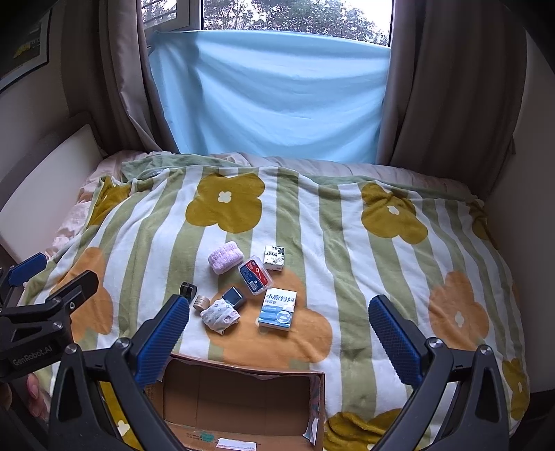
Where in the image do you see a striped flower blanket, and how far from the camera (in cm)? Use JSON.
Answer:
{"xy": [347, 243], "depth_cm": 58.2}

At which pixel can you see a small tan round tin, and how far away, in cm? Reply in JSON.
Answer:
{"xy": [201, 302], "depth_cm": 44.8}

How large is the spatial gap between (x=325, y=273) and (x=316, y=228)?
0.156 meters

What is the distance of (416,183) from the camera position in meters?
0.758

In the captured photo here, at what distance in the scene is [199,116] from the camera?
0.915m

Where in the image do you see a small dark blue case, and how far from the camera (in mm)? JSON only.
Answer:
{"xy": [233, 297], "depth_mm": 456}

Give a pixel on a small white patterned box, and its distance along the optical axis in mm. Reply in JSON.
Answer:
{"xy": [274, 257], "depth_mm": 513}

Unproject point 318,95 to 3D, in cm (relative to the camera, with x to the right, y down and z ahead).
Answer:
(18.9, -65.2, 82.9)

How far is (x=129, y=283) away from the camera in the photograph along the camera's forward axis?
17.79 inches

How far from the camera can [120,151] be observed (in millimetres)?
800

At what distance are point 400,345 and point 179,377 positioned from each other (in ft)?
1.445

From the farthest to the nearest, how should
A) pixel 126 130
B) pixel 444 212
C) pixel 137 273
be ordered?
pixel 126 130 > pixel 444 212 > pixel 137 273

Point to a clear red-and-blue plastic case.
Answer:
(255, 274)

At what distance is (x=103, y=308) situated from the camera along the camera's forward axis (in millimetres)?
404

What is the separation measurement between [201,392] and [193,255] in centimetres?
33.9

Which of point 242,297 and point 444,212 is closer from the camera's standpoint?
point 242,297

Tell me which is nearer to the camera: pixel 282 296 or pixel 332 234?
pixel 282 296

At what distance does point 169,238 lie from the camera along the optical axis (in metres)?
0.542

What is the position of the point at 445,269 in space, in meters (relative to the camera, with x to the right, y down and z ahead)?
(0.503, 0.102, 0.489)

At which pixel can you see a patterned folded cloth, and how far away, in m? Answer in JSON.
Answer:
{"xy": [220, 316], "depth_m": 0.412}

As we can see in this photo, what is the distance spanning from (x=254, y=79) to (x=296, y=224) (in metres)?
0.708

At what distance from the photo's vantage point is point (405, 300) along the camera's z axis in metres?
0.440

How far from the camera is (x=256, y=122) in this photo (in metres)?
0.954
